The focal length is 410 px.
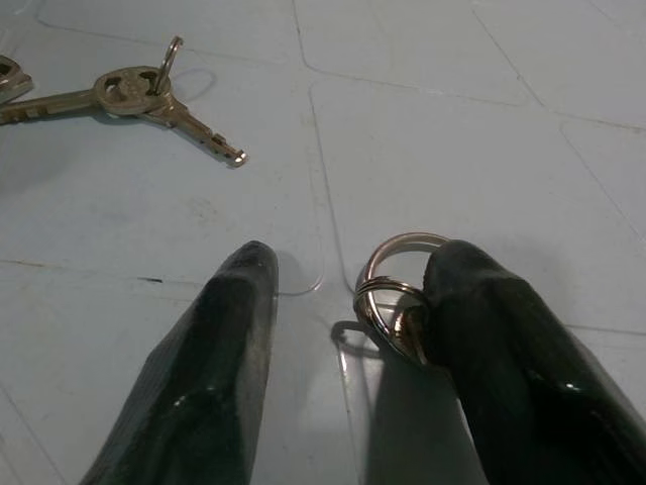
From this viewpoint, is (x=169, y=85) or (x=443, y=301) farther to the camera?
(x=169, y=85)

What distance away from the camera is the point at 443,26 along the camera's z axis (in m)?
0.22

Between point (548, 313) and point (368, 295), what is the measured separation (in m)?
0.04

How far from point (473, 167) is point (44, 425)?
5.81 inches

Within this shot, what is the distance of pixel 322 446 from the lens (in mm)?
86

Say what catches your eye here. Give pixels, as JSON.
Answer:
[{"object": "separate metal key ring", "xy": [395, 292]}]

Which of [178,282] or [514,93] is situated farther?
[514,93]

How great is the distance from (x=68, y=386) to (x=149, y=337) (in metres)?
0.02

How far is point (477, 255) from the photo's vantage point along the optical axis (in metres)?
0.09

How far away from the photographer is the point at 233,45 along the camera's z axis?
176 mm

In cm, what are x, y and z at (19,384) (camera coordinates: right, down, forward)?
(-6.3, 3.0, 8.4)

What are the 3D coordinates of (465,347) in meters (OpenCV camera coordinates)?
(0.029, 0.022, 0.082)

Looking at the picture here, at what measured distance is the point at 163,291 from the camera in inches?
4.04

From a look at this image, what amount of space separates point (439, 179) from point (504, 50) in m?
0.12

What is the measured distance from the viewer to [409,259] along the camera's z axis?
0.397 feet

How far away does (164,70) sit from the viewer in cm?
13.6

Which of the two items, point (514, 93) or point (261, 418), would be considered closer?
point (261, 418)

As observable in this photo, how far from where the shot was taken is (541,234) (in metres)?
0.14
